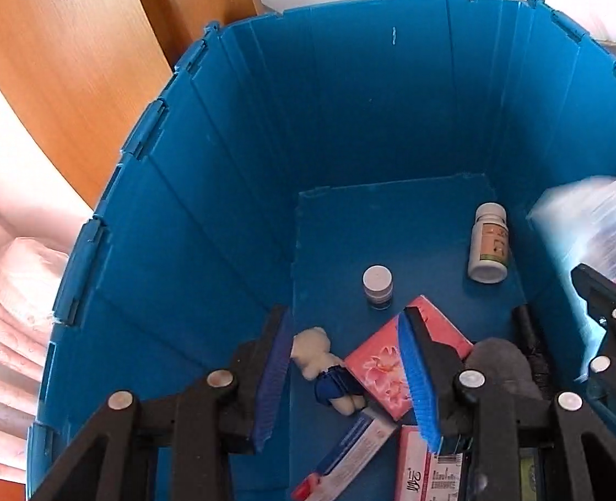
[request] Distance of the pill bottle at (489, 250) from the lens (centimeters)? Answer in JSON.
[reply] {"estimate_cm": 37.8}
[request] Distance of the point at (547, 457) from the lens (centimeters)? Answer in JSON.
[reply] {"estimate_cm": 5.3}
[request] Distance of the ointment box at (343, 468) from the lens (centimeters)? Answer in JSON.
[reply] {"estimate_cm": 30.8}
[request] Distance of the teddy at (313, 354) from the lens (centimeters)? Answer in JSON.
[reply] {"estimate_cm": 37.5}
